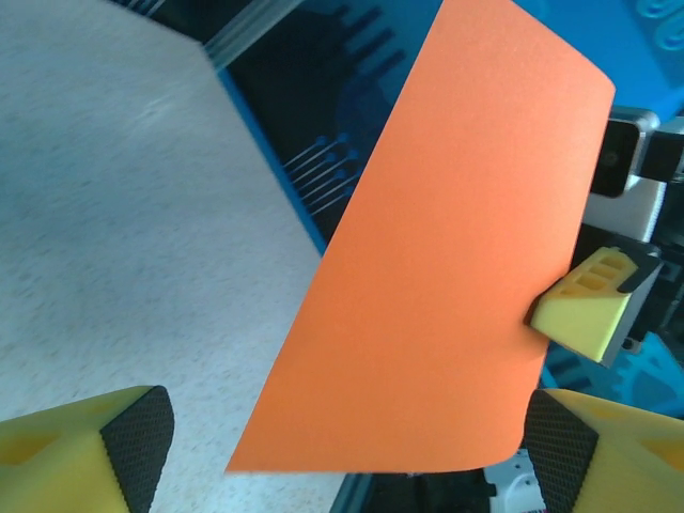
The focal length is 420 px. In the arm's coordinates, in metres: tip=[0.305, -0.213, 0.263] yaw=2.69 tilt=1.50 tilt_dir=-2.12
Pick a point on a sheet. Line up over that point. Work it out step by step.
Sheet: pixel (449, 267)
Going straight down, the gripper lands: below the image
Offset right in the image ~ 0.029 m
Offset up in the image ~ 0.068 m
Image right, in the arm's axes = (cos(yaw), sin(yaw)) = (cos(2.69), sin(2.69)) = (-0.900, 0.436)
Image up, in the arm's axes = (-sin(yaw), cos(yaw)) = (-0.436, -0.900)
Move = offset right * image right + offset up * image up = 0.029 * (-0.900, 0.436) + 0.068 * (-0.436, -0.900) = (-0.056, -0.049) m
Target = tip + move = (0.305, -0.213) + (-0.056, -0.049) = (0.249, -0.262) m
Distance to move = sqrt((-0.056)**2 + (-0.049)**2) = 0.074 m
Already lined up (within 0.02 m)? 0.074 >= 0.02, so no
